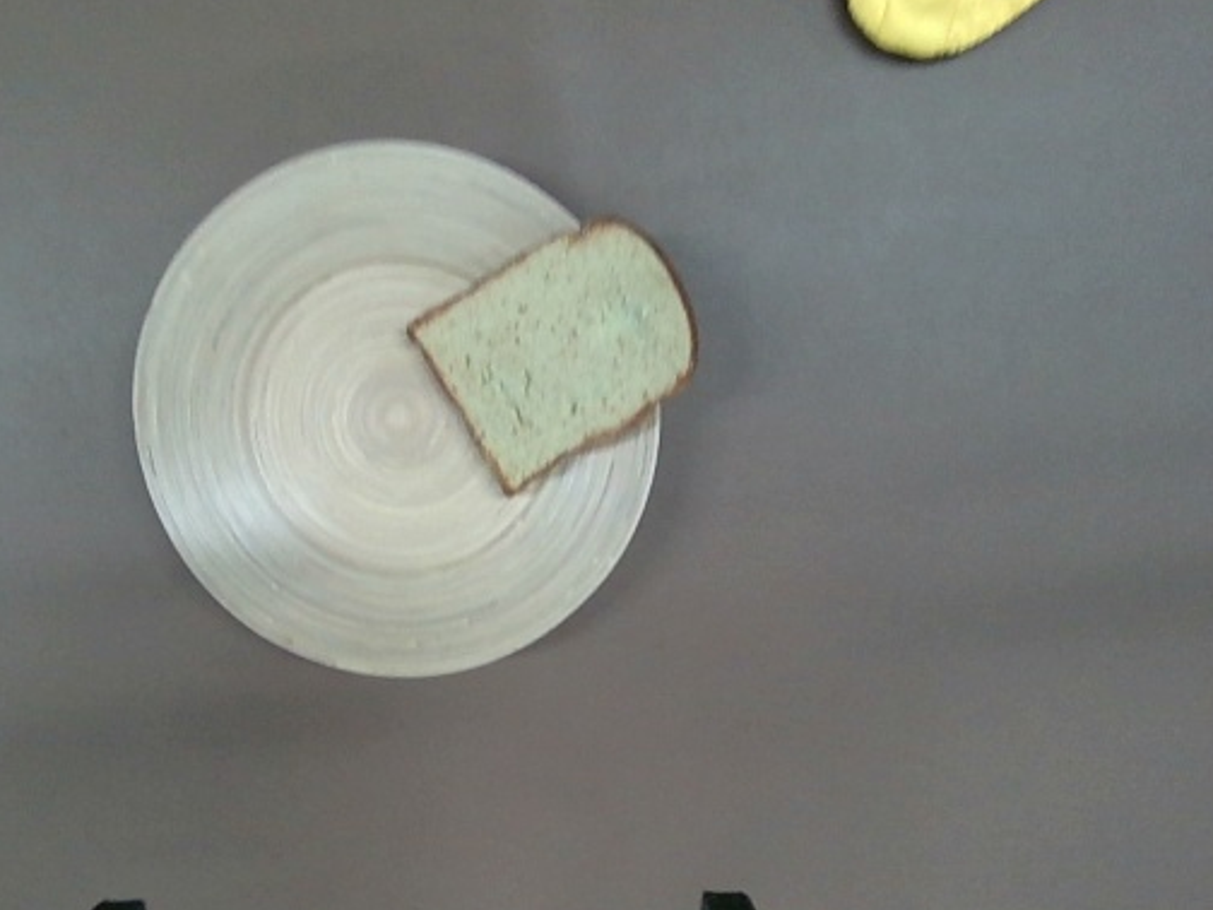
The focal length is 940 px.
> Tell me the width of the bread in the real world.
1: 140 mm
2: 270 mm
1
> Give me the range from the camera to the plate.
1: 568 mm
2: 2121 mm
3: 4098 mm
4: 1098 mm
1
